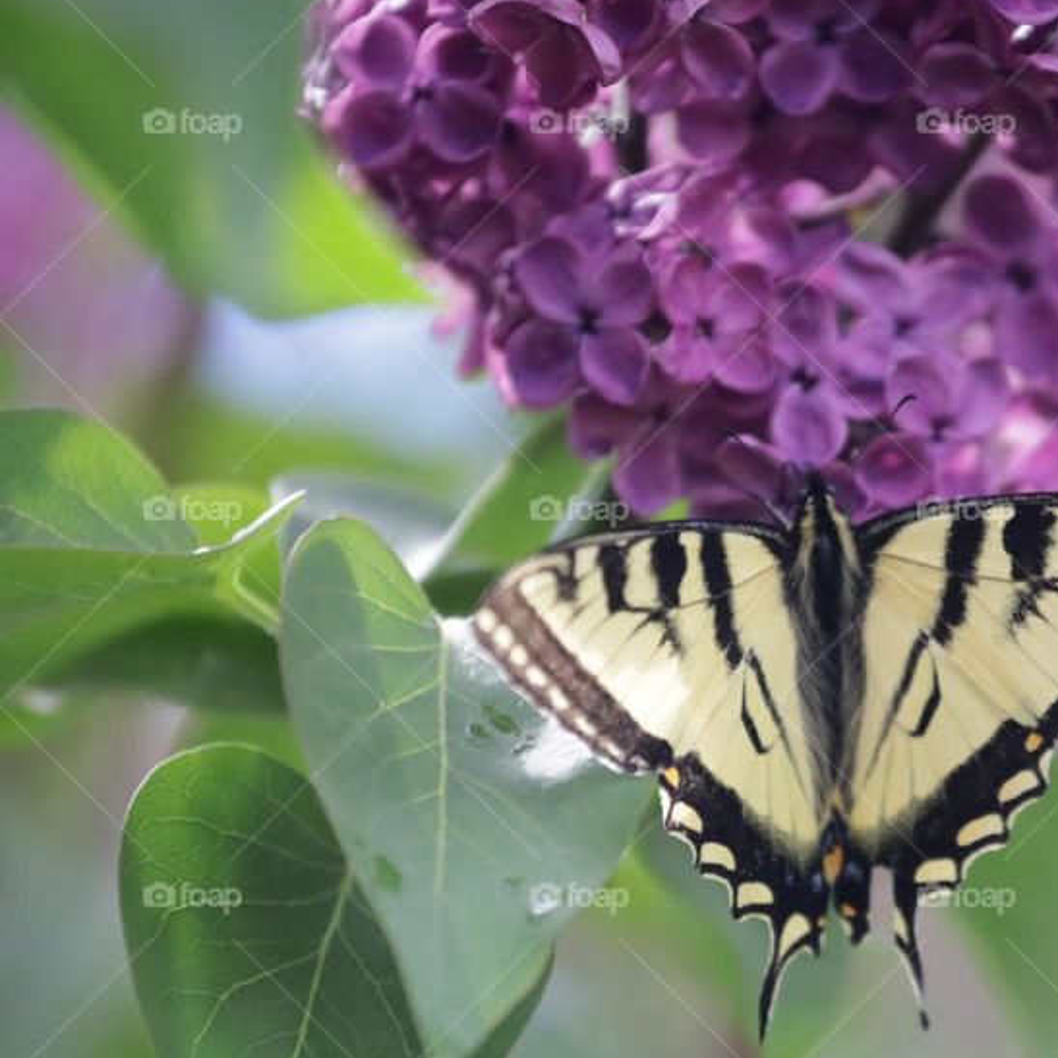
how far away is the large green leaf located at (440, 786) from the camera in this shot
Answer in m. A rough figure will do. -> 0.29 m
